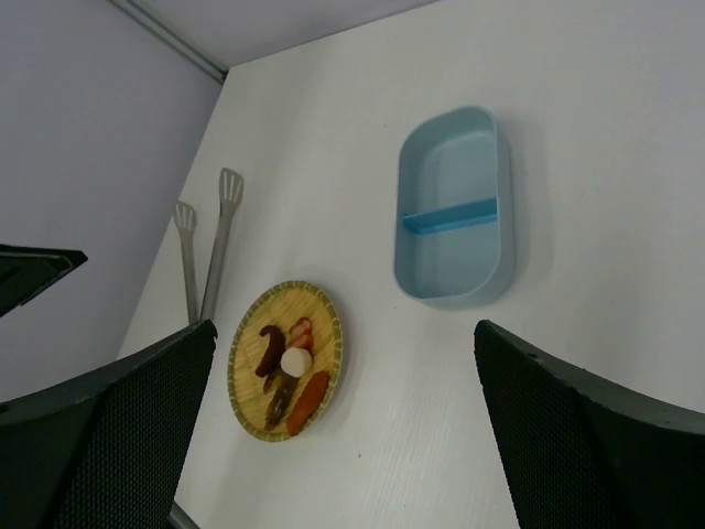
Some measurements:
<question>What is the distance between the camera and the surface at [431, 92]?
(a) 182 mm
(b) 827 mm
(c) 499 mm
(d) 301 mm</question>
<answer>(c) 499 mm</answer>
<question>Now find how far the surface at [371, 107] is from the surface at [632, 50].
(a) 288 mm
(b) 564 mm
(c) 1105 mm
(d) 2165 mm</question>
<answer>(a) 288 mm</answer>
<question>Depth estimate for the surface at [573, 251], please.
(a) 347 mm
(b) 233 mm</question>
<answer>(a) 347 mm</answer>
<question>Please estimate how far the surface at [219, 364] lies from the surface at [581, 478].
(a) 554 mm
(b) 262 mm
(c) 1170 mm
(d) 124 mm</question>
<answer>(a) 554 mm</answer>
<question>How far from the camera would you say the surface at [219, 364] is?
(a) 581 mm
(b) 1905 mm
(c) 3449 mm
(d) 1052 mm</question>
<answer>(a) 581 mm</answer>
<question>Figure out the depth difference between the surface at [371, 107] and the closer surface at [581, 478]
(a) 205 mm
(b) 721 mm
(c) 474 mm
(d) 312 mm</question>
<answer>(c) 474 mm</answer>
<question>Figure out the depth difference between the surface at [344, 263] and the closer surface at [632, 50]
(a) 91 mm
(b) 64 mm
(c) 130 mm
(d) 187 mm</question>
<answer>(c) 130 mm</answer>
